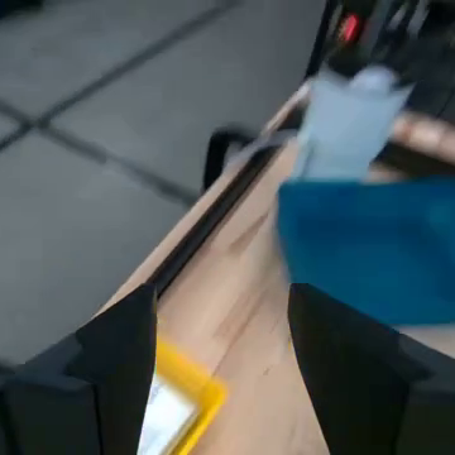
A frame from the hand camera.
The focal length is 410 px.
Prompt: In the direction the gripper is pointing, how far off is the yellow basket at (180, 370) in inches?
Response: 8.4 inches or so.

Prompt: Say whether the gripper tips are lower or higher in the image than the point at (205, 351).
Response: In the image, the gripper tips appear higher than the point at (205, 351).

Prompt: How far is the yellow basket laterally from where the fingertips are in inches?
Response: Roughly 0.8 inches to the left.

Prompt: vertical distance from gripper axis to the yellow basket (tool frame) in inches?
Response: Offset is 7.6 inches down.

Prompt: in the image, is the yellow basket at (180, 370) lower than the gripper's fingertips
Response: Yes.

